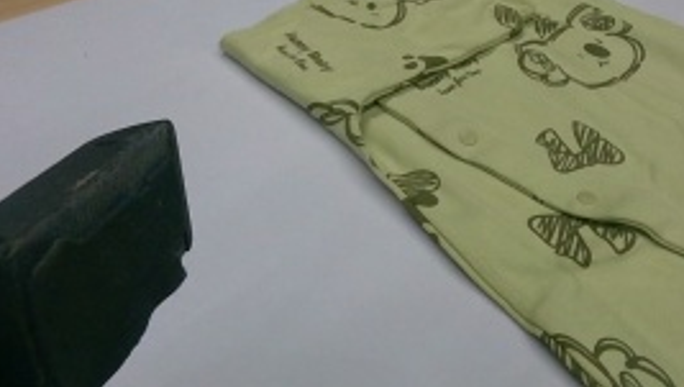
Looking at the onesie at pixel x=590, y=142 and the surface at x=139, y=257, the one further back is the onesie at pixel x=590, y=142.
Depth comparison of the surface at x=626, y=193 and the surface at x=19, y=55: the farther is the surface at x=19, y=55.
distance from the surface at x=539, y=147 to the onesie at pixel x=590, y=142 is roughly 0.03 m
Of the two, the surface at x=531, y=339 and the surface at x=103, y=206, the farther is the surface at x=531, y=339.
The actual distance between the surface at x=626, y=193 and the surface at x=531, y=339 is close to 0.09 m.
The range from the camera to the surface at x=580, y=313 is 0.20 m.
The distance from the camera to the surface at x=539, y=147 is 0.26 m.
